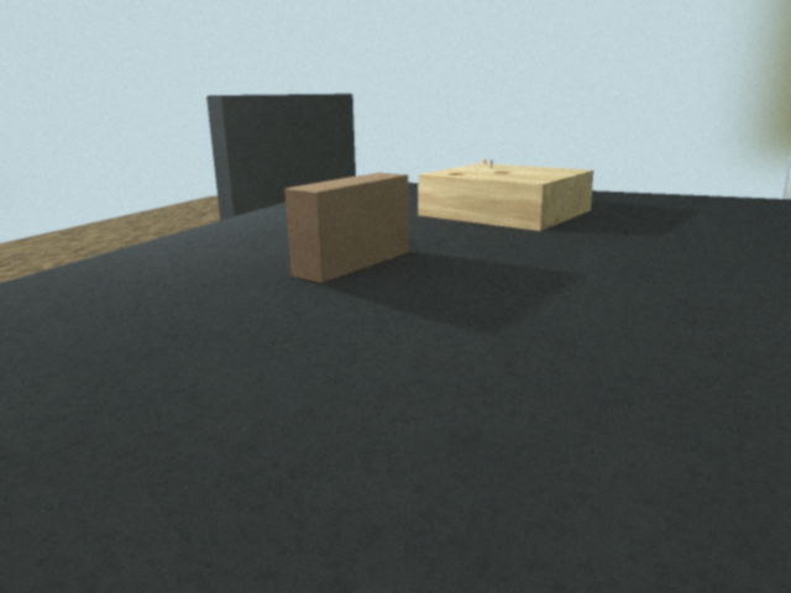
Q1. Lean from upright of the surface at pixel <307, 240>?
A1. ~0°.

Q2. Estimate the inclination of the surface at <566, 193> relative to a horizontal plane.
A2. ~90°.

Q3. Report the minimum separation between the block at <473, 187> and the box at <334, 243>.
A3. ~17.6 cm.

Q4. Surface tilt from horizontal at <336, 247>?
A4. ~90°.

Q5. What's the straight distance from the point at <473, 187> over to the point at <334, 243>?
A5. ~29.3 cm.

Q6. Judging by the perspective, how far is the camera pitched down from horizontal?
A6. ~18°.

